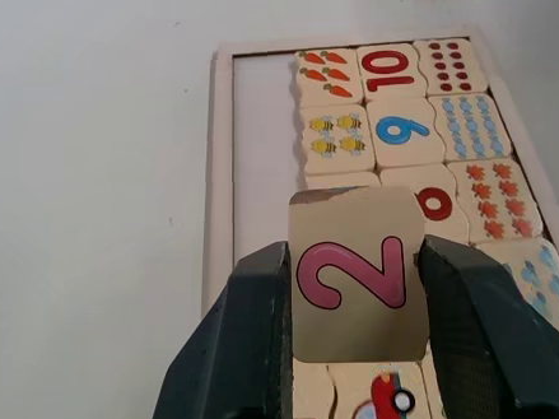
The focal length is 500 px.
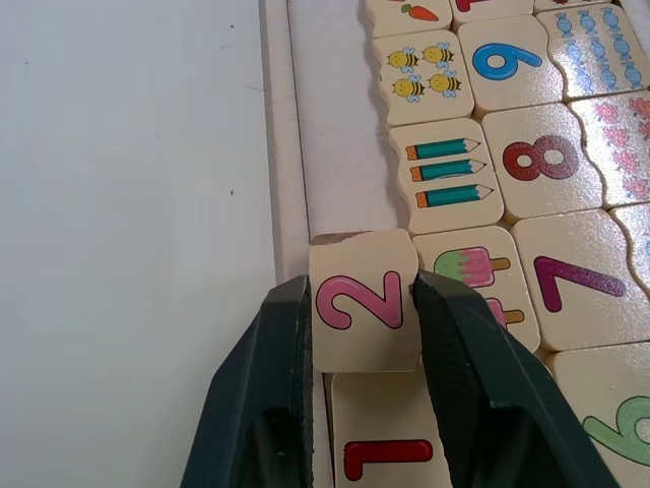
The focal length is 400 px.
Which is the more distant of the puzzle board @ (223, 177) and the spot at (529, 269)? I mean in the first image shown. The puzzle board @ (223, 177).
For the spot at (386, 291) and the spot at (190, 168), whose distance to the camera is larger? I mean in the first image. The spot at (190, 168).
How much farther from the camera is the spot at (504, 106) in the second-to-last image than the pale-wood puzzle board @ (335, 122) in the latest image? 3.1 inches.
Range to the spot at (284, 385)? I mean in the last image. ~2.5 inches.
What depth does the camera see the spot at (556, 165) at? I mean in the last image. ~4.7 inches.
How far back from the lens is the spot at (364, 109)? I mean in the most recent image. ~5.5 inches.
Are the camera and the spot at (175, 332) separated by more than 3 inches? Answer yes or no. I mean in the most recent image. Yes.
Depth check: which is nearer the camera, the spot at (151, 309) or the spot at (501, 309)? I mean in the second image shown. The spot at (501, 309).
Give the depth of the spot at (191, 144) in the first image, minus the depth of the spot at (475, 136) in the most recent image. 4.2 inches.
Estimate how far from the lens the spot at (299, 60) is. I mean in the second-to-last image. ~9.7 inches.
